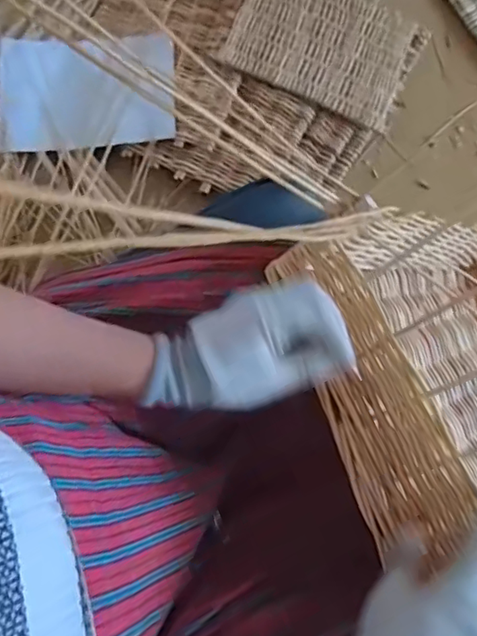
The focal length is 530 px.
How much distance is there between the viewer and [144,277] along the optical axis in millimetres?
529

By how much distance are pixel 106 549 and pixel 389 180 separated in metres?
0.781

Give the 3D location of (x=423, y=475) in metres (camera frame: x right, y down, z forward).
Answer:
(0.152, 0.126, 0.444)

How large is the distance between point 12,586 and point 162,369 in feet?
0.655

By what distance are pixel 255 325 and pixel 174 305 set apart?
0.140 m

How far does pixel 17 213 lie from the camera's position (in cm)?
90.8

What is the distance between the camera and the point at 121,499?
0.415m

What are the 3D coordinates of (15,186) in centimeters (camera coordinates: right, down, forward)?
(-38.5, -23.3, 92.1)

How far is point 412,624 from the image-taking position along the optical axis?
374 mm

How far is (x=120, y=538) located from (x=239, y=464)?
0.805 feet

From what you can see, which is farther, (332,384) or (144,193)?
(144,193)

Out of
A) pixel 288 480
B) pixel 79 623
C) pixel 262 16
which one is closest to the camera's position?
pixel 79 623

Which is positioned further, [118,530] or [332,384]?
[332,384]

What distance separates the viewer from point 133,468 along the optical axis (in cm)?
45.1

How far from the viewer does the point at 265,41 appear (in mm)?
903

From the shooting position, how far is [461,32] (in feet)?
3.278

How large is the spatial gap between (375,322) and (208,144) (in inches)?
22.01

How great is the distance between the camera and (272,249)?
54.1 cm

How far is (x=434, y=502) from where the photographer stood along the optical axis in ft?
1.435

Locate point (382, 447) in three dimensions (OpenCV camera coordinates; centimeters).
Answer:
(12.6, 10.9, 47.1)

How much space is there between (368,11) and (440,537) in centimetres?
91.5

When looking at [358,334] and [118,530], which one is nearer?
[118,530]

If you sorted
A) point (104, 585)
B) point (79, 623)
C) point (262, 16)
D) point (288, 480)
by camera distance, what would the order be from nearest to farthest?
point (79, 623) → point (104, 585) → point (288, 480) → point (262, 16)
